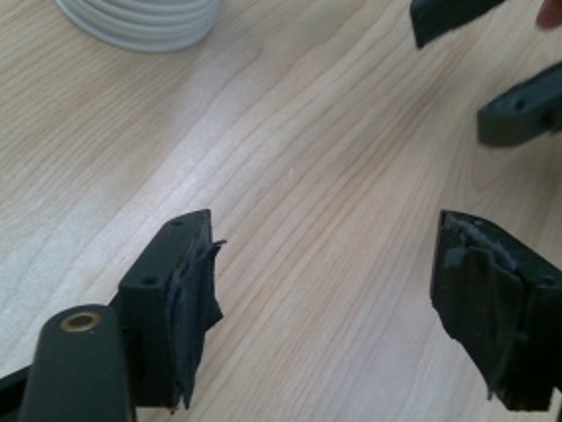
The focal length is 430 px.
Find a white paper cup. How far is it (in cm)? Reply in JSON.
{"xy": [140, 24], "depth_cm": 16.5}
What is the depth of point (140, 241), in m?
0.150
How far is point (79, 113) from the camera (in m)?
0.158
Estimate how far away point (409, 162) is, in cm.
21.3
